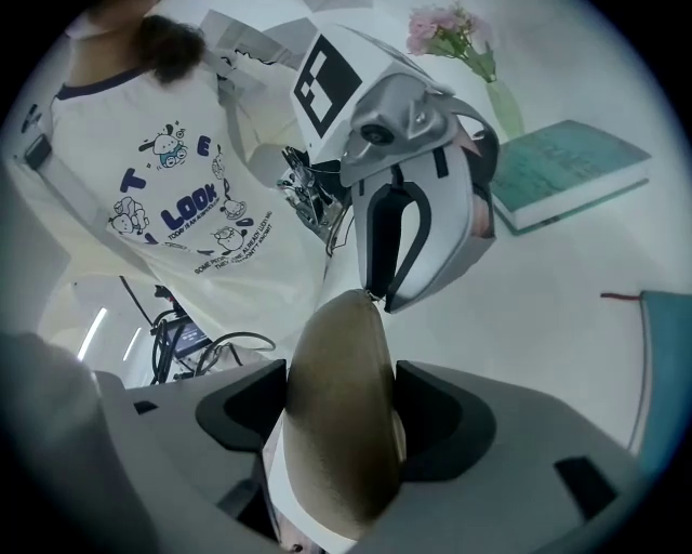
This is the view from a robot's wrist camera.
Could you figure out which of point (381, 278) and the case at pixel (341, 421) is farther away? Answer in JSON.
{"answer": "point (381, 278)"}
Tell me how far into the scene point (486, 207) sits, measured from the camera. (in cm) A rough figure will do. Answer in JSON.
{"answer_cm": 6}
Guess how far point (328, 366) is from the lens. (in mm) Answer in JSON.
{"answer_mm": 80}
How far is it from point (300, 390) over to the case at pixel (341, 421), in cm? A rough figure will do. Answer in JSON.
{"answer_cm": 3}
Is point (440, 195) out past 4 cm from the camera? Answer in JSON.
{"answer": true}
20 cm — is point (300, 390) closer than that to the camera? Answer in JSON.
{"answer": true}
